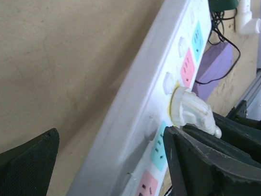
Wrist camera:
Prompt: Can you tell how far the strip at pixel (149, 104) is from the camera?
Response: 14.4 cm

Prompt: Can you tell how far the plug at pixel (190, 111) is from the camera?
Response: 17.6 cm

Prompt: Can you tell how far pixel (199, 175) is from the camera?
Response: 8.8 cm

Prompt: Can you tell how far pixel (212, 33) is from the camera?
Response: 40.6 cm

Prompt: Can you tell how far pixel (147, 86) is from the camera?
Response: 14.6 cm

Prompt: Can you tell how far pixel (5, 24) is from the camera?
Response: 15.6 cm

